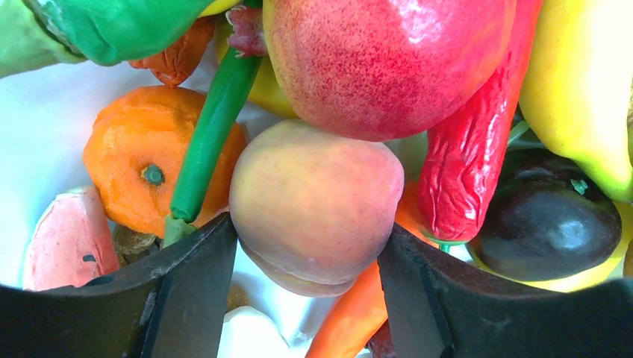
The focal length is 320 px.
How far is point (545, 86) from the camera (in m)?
0.116
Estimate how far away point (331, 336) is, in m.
0.174
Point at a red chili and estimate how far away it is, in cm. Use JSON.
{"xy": [469, 136], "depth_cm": 11.6}
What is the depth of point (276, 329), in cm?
18.4
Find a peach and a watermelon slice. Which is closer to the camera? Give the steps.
Peach: at (317, 183), depth ≈ 10.9 cm
Watermelon slice: at (71, 256), depth ≈ 13.3 cm
Depths: 10.9 < 13.3
Answer: peach
